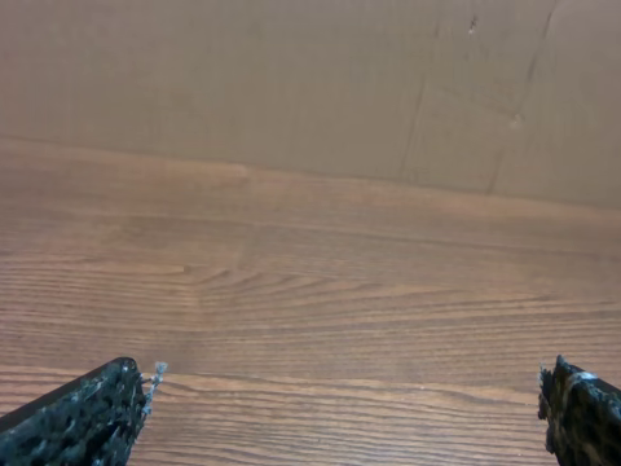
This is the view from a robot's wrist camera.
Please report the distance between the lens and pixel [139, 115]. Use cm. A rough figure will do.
59 cm

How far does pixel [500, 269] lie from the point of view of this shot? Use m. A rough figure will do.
0.45 m

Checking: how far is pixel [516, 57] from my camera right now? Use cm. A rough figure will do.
54 cm

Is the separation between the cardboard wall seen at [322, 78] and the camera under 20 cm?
no

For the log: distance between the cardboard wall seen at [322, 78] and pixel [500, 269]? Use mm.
333 mm

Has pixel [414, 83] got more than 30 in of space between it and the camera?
no

